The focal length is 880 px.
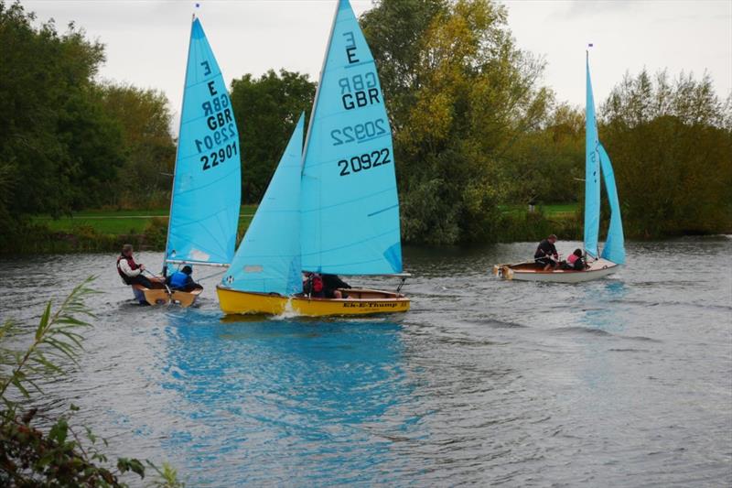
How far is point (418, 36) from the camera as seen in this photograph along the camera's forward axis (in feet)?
193

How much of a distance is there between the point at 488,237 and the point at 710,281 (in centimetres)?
2450

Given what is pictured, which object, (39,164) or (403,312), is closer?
(403,312)

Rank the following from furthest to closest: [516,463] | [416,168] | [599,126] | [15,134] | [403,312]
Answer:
[599,126] > [416,168] > [15,134] > [403,312] > [516,463]

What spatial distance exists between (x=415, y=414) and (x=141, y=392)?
239 inches

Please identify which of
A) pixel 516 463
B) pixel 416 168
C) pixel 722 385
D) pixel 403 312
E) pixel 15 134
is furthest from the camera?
pixel 416 168

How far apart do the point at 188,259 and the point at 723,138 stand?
5103 cm

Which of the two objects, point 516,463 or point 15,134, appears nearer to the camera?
point 516,463

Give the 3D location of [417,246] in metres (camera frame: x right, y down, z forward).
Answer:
(3.33, 0.18, 57.03)

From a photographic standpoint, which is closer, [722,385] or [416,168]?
[722,385]

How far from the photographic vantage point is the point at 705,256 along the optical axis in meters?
49.1

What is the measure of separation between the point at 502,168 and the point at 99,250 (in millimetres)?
27202

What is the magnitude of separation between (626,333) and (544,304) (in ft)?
19.2

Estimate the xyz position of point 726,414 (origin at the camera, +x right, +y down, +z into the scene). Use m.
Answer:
(7.23, 3.41, 17.72)

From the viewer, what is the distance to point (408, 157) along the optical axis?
193 ft

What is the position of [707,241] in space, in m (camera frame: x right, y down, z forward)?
(23.48, -0.19, 60.75)

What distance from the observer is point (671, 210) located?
65.8 metres

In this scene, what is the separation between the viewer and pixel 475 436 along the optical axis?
16.1m

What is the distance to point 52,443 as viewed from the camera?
22.7ft

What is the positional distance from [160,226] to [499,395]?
126 feet

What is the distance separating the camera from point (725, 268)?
42.6 metres

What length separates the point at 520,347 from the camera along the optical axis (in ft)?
79.2

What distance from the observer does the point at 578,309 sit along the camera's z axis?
3078 cm
